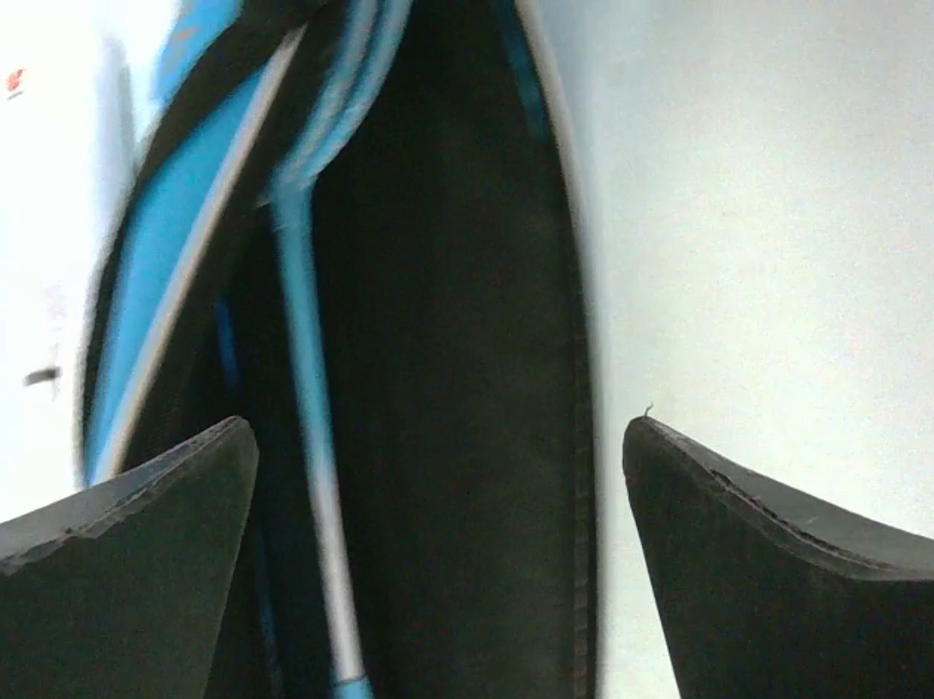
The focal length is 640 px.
Compute the depth of the bag @ [344, 236] in camera coordinates.
A) 95 centimeters
B) 54 centimeters
C) 31 centimeters
D) 167 centimeters
Answer: C)
Before grasping the bag @ [344, 236], does the gripper need to go left?
A) Yes
B) No
Answer: A)
